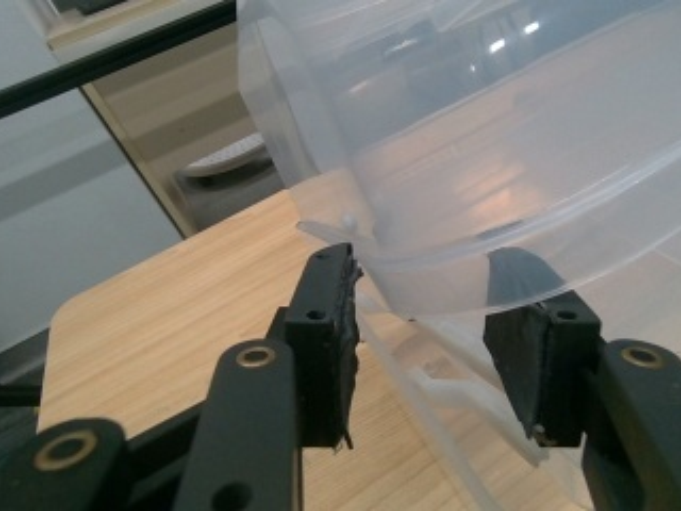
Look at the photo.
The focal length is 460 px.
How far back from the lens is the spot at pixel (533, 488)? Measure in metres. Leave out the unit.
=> 0.21
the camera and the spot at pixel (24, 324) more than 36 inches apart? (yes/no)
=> Yes
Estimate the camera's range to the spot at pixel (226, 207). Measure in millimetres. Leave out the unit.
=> 1778
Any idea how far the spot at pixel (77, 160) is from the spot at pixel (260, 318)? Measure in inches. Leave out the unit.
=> 44
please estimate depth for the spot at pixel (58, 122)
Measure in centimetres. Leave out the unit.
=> 119
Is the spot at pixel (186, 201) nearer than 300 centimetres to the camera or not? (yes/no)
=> Yes
